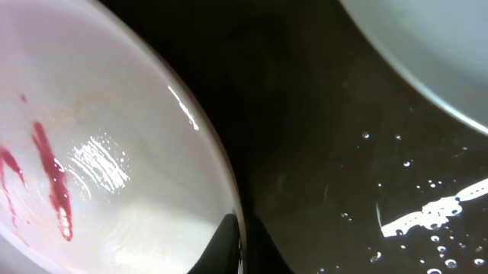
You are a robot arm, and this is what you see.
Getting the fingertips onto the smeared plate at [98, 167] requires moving 2.4 inches to the left, 0.6 inches up and 0.7 inches forward.
